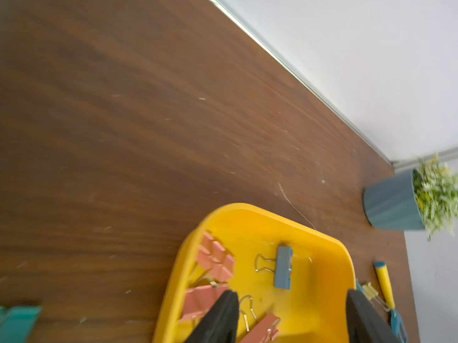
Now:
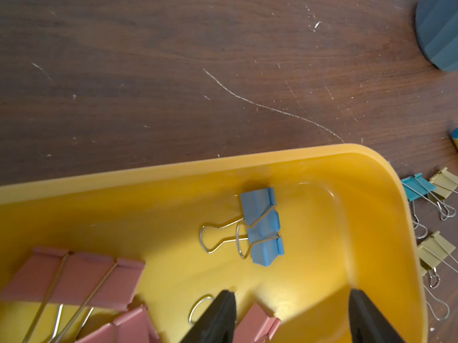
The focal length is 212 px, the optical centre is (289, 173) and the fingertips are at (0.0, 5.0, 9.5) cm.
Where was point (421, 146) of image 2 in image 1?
[359, 264]
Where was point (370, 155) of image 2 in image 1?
[343, 247]
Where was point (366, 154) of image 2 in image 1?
[341, 246]
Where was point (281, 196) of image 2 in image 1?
[294, 257]
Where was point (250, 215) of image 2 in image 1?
[279, 259]
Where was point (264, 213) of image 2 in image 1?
[286, 261]
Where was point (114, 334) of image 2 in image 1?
[213, 291]
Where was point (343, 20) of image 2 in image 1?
[333, 183]
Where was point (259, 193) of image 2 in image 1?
[287, 249]
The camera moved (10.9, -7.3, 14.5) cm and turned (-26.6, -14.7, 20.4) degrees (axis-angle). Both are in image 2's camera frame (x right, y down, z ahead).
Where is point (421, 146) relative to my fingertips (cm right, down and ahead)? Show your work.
In image 1: (359, 264)
Lens distortion: small, but non-square pixels can throw off triangulation
Depth by eye ≈ 27.3 cm
Right of the camera = (x - centre x) * depth / focal length = (421 - 289) * 27.3 / 212 = 17.0 cm
Down from the camera = (y - centre y) * depth / focal length = (146 - 173) * 27.3 / 212 = -3.5 cm
From the fingertips = (right, down, depth) - fingertips = (17.0, -3.5, 27.3) - (0.0, 5.0, 9.5) = (17.0, -8.5, 17.8) cm
Between the fingers? no
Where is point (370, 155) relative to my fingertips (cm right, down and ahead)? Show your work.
In image 1: (343, 247)
Lens distortion: small
With the camera's turn undone = (343, 247) rotated by (26.6, 14.7, -20.4) degrees = (411, 114)
Shift in x = 411 - 370 = 41 px
Pixels from centre = 411 - 289 = 122 px
Depth = (focal length * move right - pixels from centre * move ahead) / shift = (212 * 10.9 - 122 * 14.5) / 41 = (2310.8 - 1769) / 41 = 541.8 / 41 = 13.2 cm
Right of the camera = (x - centre x) * depth / focal length = (370 - 289) * 13.2 / 212 = 5.0 cm
Down from the camera = (y - centre y) * depth / focal length = (155 - 173) * 13.2 / 212 = -1.1 cm
From the fingertips = (right, down, depth) - fingertips = (5.0, -1.1, 13.2) - (0.0, 5.0, 9.5) = (5.0, -6.1, 3.7) cm
Between the fingers? no
